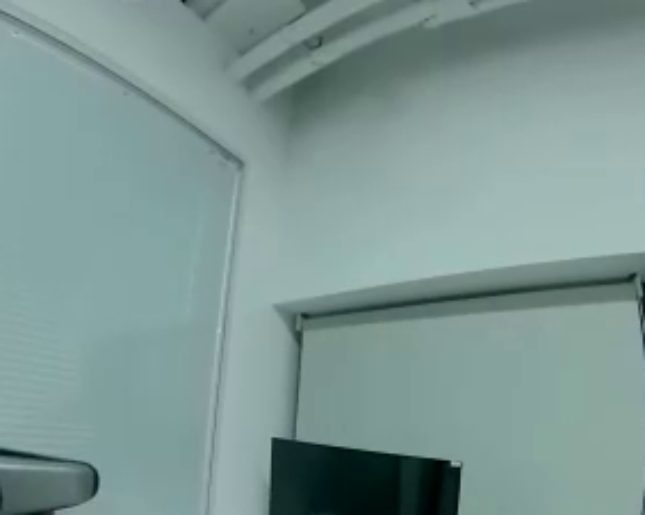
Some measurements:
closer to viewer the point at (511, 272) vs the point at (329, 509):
The point at (329, 509).
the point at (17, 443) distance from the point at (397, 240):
1454 mm.
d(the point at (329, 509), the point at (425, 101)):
1742 mm.
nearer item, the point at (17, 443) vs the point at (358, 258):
The point at (17, 443).
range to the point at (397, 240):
1408 mm.
